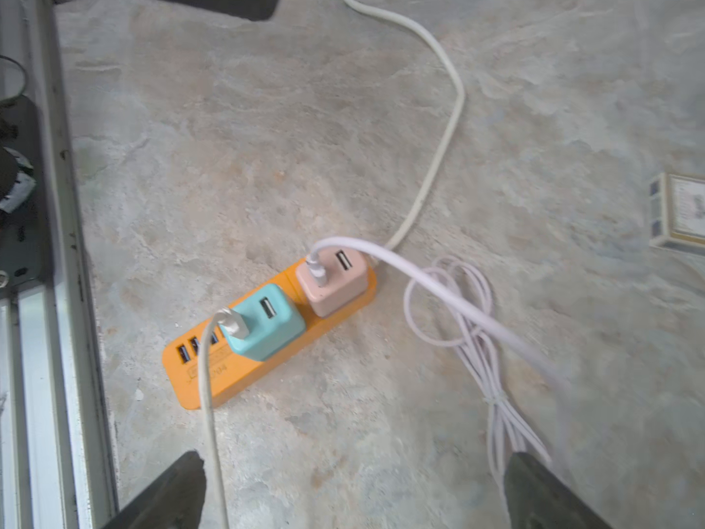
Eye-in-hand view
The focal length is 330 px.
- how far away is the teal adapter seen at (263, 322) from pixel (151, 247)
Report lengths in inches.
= 6.6
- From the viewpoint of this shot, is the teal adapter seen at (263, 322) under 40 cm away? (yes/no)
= Yes
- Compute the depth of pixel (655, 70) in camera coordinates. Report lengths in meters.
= 0.353
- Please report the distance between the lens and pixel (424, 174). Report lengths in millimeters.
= 316
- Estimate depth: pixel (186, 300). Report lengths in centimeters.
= 27.8
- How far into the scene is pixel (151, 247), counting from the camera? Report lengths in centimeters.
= 29.8
